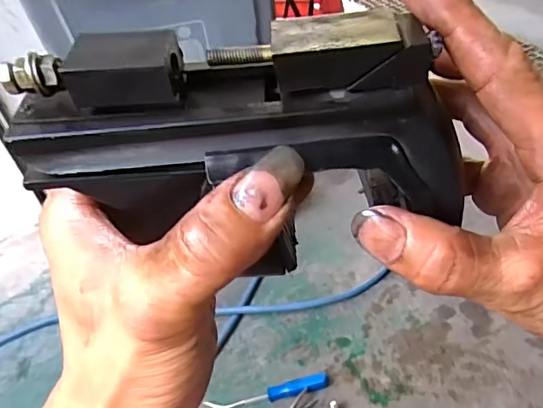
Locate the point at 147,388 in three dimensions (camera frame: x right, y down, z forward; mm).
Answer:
(-41, 65, 187)

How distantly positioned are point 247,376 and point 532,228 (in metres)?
0.78

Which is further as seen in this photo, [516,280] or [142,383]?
[142,383]

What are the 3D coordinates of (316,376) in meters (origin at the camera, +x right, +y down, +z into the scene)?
(0.076, 0.284, 0.818)

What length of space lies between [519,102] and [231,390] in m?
0.80

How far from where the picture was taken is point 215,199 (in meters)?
0.16

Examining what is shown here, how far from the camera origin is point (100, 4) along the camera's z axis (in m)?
0.88

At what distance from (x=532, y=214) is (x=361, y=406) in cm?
69.3

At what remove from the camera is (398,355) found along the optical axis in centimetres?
83.6

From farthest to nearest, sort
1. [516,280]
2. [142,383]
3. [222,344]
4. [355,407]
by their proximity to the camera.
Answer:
1. [222,344]
2. [355,407]
3. [142,383]
4. [516,280]

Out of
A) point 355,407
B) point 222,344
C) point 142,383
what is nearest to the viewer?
point 142,383

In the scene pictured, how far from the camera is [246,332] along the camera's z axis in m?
0.95

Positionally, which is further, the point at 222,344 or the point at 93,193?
the point at 222,344

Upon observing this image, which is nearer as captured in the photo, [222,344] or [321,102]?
[321,102]

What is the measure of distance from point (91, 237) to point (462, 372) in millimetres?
746

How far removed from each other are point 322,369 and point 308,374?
0.03 meters

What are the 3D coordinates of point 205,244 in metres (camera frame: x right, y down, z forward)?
(-0.018, 0.013, 0.160)

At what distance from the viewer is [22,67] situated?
0.18 meters

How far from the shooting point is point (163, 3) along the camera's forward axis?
2.947 ft

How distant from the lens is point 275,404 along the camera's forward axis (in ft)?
2.69

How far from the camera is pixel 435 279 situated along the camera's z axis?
6.32 inches

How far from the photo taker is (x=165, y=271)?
0.17 meters

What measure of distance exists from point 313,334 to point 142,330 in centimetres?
78.1
